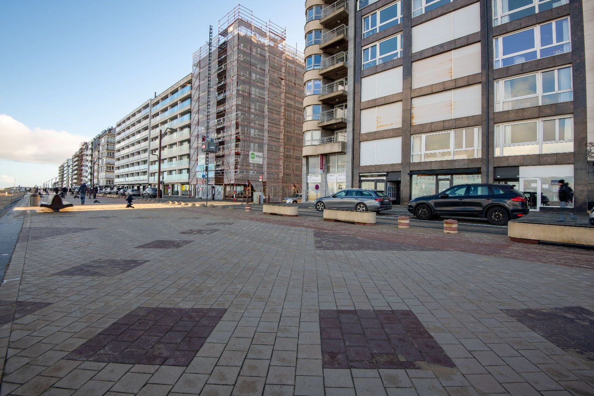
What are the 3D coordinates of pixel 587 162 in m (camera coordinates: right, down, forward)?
(16.66, -2.03, 15.90)

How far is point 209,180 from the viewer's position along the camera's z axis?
141ft

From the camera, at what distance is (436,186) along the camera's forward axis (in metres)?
21.9

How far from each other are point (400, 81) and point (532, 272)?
22430mm

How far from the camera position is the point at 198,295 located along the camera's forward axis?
3.97 metres

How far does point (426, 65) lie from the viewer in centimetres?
2248

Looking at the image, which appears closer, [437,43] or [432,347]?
[432,347]

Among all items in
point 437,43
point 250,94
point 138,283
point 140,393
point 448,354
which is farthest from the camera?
point 250,94

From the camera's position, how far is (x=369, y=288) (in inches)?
169

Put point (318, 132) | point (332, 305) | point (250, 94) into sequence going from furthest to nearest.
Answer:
point (250, 94) > point (318, 132) > point (332, 305)

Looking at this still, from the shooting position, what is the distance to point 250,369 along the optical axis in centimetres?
232

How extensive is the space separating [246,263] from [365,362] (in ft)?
12.3

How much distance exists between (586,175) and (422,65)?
43.6 feet

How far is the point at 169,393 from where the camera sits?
6.64 feet

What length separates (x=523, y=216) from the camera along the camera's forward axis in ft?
38.2

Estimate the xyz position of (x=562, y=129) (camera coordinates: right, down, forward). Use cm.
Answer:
(1610, -417, 1683)

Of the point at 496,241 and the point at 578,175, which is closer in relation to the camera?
the point at 496,241

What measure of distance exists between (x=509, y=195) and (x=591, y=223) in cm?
262

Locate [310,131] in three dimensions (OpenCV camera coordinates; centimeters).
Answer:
(144, -734, 3059)

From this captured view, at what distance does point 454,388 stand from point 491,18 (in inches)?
1004

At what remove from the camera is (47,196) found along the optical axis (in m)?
50.2

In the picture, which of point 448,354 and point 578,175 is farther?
point 578,175

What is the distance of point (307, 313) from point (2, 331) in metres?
3.26
